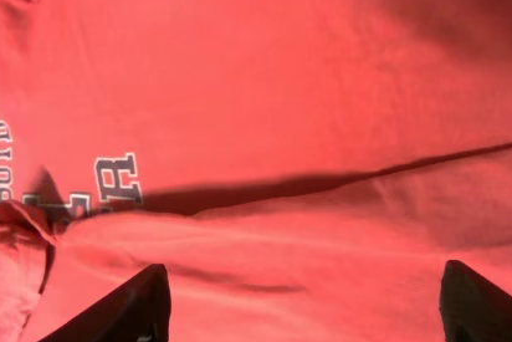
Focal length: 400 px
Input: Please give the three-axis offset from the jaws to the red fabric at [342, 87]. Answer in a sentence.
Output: Shift 0.020 m right, 0.013 m up and 0.130 m forward.
